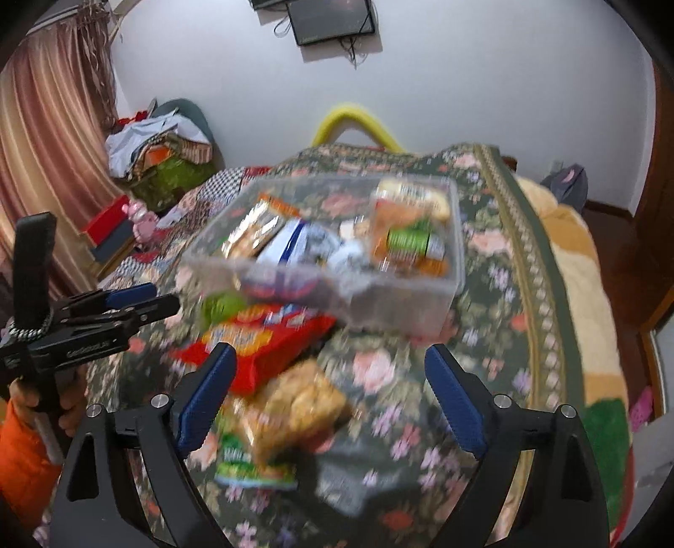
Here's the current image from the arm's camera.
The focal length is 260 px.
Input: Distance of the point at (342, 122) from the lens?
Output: 48.4 inches.
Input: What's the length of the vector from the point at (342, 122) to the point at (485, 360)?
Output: 55.1 inches.
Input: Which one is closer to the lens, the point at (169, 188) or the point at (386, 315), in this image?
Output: The point at (386, 315).
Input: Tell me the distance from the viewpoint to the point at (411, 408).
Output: 6.5 inches.
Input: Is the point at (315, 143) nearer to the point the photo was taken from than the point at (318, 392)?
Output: No.
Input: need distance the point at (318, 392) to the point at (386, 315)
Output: 3.1 inches.
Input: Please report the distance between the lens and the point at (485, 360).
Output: 6.8 inches.
